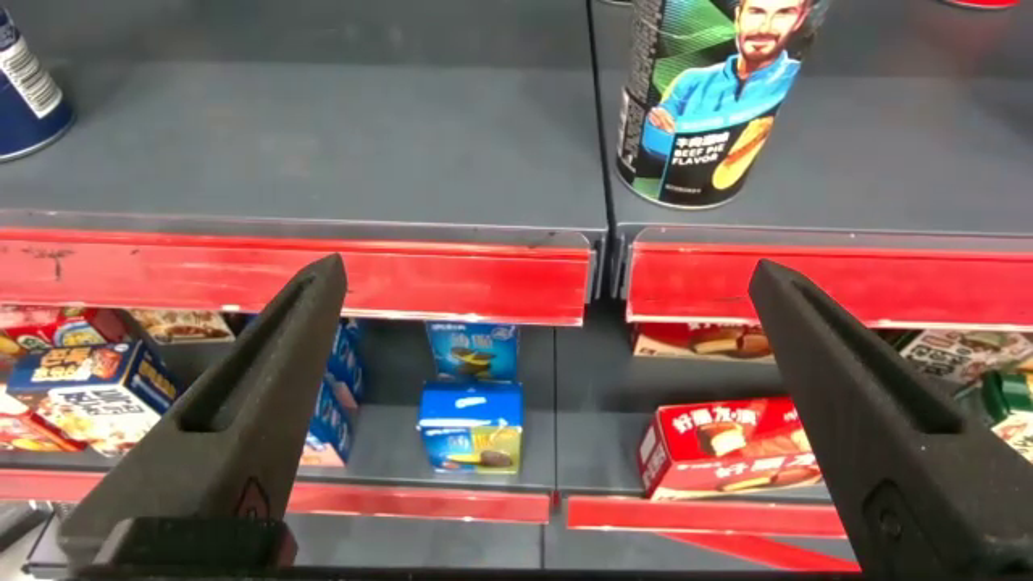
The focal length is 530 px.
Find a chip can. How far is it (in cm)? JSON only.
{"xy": [719, 49], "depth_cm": 20.2}
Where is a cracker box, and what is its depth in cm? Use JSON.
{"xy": [722, 446], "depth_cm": 49.0}
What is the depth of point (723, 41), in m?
0.20
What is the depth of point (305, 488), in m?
0.56
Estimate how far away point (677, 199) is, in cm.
26.2
